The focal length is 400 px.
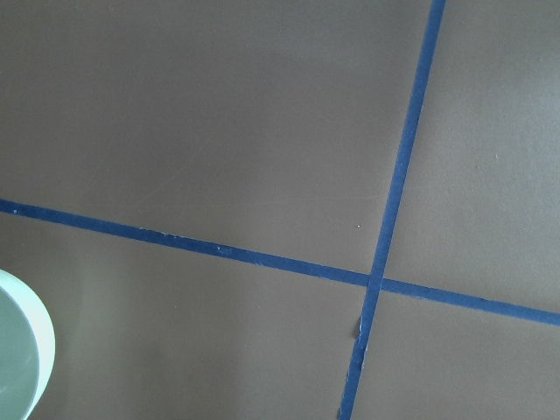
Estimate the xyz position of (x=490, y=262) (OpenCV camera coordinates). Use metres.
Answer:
(0.165, 0.042, 0.319)

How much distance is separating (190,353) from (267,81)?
0.222 meters

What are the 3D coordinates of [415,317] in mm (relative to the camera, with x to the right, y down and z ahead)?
(106, 86, 321)

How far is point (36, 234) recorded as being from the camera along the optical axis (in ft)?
1.040

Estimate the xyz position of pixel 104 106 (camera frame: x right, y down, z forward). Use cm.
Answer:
(-13.6, -7.9, 31.2)

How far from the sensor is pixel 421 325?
0.322 meters

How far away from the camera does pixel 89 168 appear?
31.5cm

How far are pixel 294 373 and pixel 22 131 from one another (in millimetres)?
285

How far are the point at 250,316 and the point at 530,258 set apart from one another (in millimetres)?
226

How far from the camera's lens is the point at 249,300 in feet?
1.051

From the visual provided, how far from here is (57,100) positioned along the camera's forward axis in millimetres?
312

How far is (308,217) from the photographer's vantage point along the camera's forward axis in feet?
1.040

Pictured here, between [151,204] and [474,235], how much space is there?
0.254 metres

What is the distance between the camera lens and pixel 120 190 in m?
0.315

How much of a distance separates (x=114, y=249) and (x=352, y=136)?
8.12 inches

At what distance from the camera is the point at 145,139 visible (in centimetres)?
31.4

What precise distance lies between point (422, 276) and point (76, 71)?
1.026ft

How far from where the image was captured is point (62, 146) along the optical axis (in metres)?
0.314
